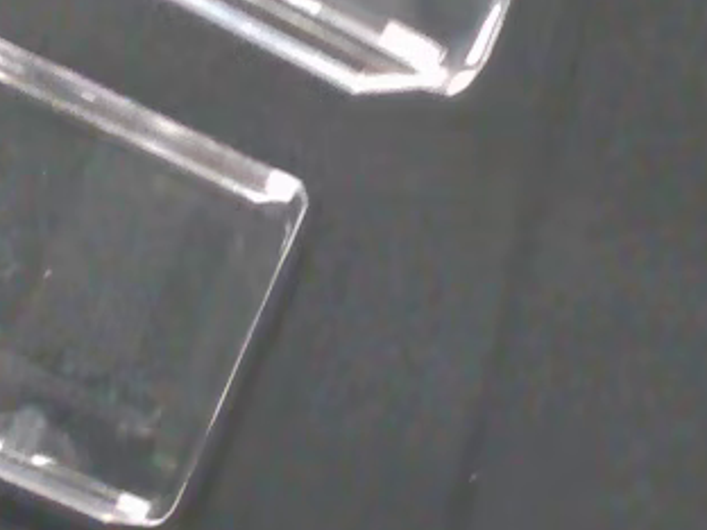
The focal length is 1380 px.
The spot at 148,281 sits 34.3 centimetres from the camera.
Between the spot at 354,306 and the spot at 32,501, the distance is 9.3 centimetres.
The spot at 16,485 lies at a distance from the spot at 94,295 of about 4.9 centimetres.
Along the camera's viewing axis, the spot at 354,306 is 35.8 centimetres out.
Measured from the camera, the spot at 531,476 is 35.4 centimetres away.
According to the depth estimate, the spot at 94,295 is 33.7 centimetres from the camera.
